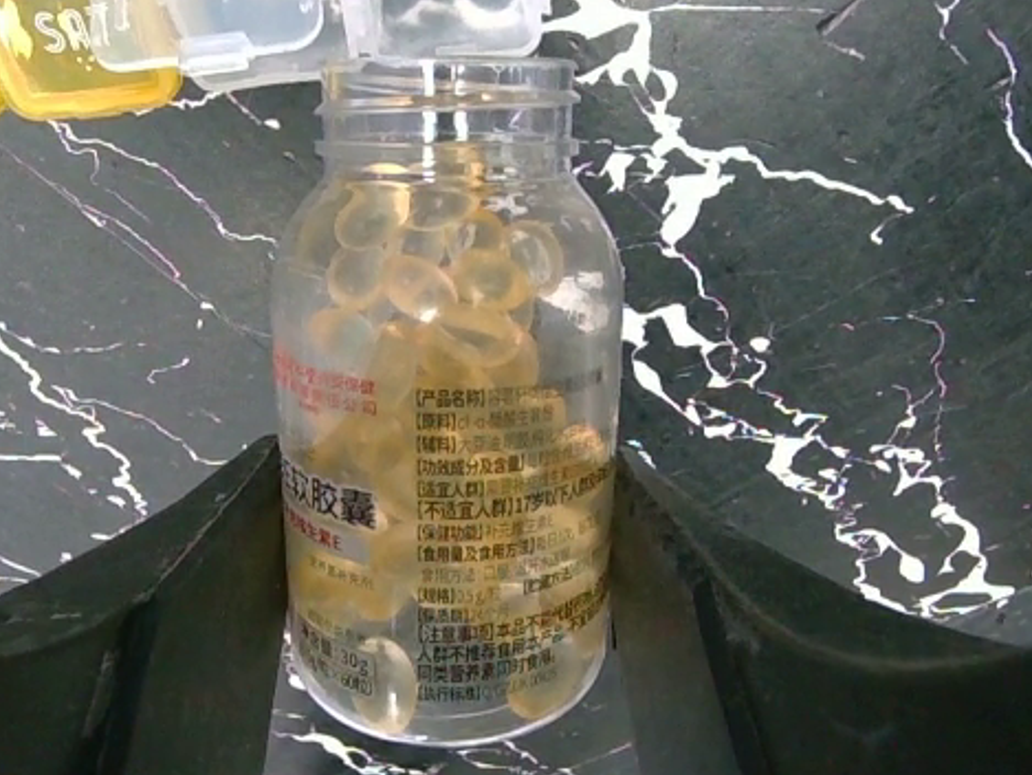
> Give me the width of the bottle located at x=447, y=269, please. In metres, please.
0.047m
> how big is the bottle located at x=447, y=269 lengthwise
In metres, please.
0.091m
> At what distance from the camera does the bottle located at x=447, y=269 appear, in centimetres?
10.5cm
